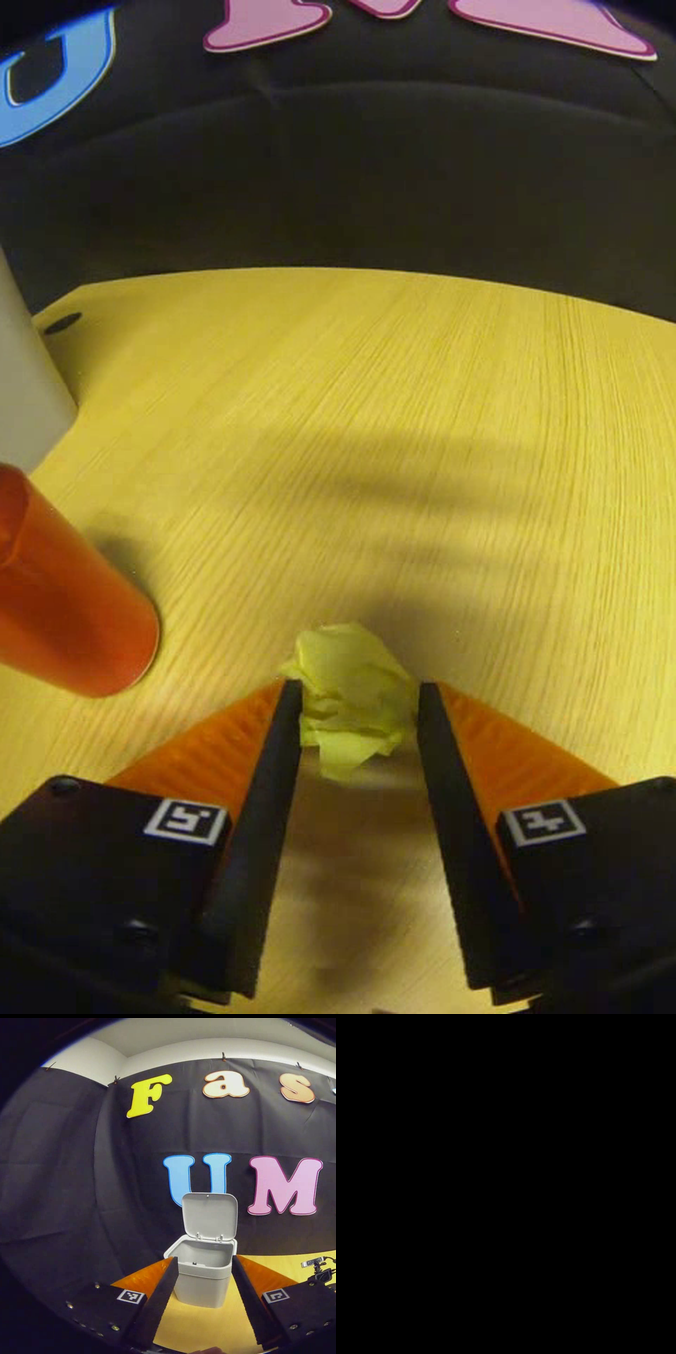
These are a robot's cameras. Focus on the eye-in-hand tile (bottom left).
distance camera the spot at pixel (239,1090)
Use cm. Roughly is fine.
Around 54cm.
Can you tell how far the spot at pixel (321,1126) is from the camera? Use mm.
That's 364mm.
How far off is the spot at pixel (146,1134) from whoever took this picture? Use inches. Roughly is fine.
32in, roughly.
